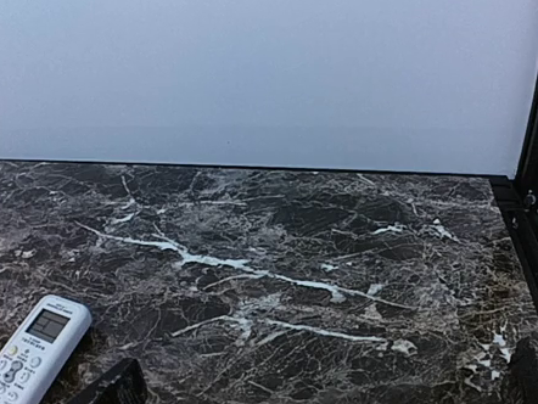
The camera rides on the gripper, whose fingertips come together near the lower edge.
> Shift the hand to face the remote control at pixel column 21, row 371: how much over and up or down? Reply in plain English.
Needs 19.8 cm to the left and 11.7 cm down to point at the remote control at pixel column 21, row 371.
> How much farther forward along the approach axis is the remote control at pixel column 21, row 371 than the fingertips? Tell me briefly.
About 6.5 cm.
